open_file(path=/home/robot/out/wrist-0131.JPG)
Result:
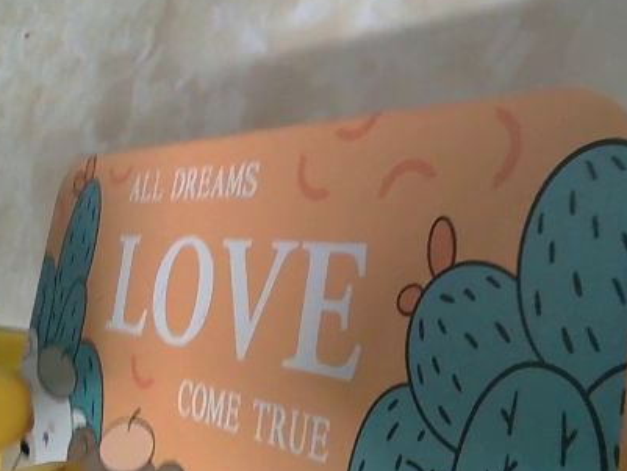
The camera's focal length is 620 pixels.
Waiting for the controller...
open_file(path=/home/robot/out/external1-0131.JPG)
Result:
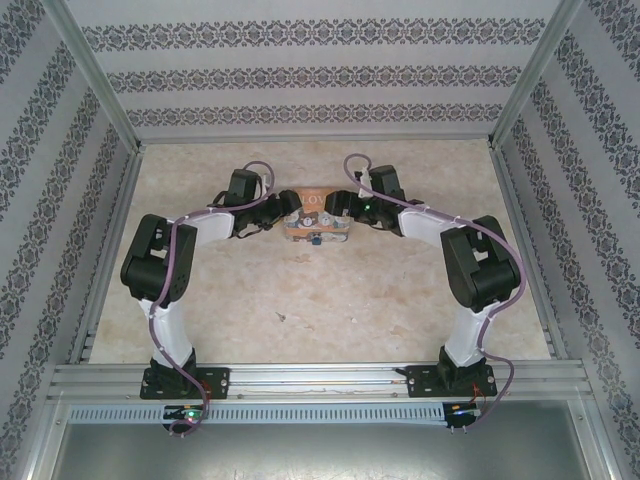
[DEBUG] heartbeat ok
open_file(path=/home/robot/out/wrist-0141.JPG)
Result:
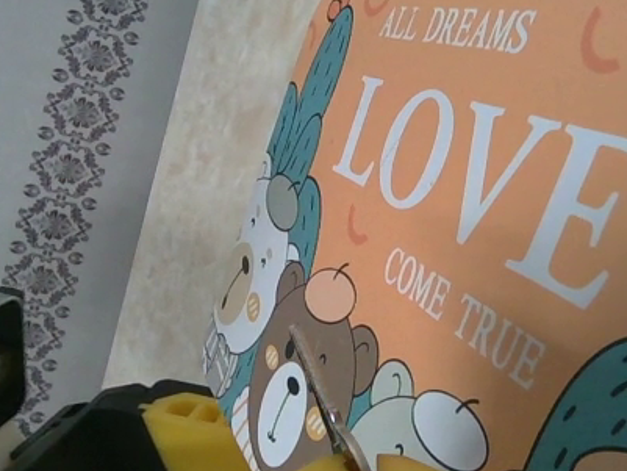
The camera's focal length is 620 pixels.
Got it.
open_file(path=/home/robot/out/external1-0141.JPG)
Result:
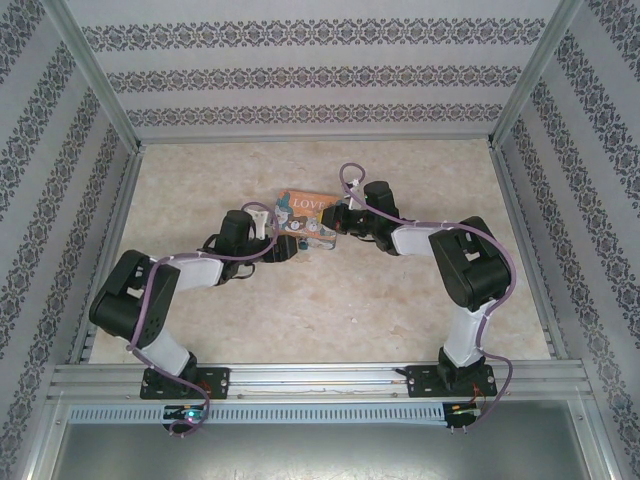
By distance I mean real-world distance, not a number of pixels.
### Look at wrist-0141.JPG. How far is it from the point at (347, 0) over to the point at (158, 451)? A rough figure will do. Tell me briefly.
Roughly 16 cm.

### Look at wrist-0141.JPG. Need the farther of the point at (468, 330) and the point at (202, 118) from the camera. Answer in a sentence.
That would be the point at (202, 118).

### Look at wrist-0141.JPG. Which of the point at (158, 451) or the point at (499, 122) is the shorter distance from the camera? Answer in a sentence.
Pretty sure it's the point at (499, 122).

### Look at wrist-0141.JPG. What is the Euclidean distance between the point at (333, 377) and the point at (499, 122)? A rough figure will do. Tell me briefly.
Around 6 cm, point to point.

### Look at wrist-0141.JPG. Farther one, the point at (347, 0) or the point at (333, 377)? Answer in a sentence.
The point at (347, 0) is more distant.

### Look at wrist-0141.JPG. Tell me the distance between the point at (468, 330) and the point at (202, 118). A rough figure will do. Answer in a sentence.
I'd say 45 cm.

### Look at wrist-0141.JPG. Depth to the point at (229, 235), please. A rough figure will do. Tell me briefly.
Somewhere near 41 cm.

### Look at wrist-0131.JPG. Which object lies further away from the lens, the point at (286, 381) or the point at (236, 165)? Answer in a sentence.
The point at (236, 165) is farther.

